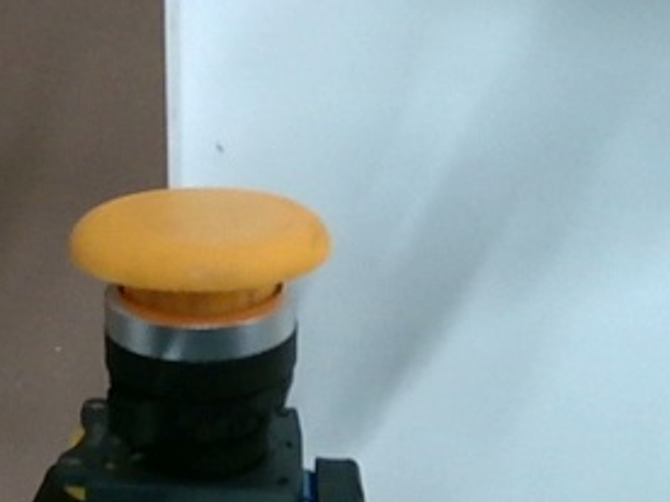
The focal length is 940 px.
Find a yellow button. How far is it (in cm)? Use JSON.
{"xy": [190, 251], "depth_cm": 13.3}
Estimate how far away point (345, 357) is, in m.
0.219
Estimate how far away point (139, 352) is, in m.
0.132
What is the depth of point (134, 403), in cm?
13.6
